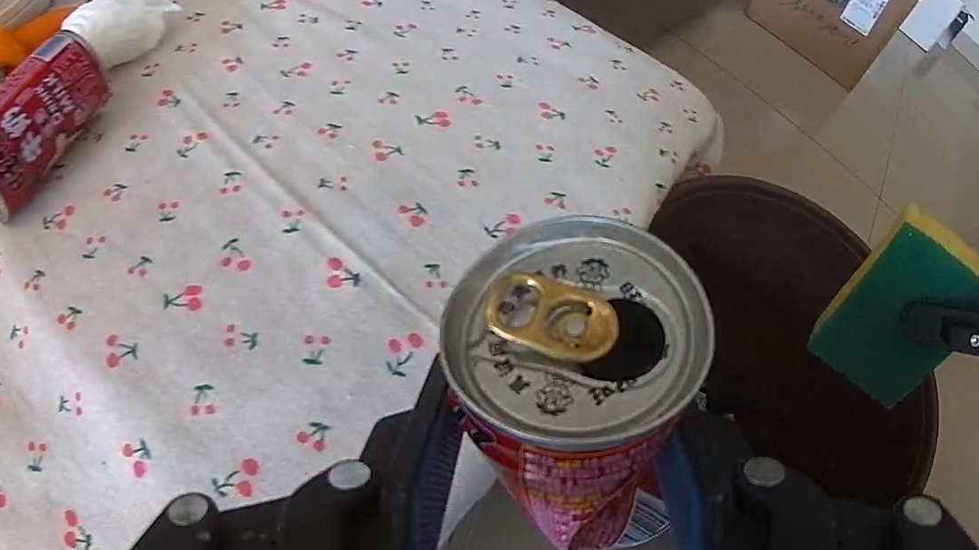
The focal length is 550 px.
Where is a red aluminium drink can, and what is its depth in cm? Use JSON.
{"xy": [570, 434], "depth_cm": 8.4}
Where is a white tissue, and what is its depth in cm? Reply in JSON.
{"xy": [122, 26], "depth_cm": 22.0}
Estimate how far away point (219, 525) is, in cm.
6.7
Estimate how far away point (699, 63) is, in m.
0.979
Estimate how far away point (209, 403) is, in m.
0.159
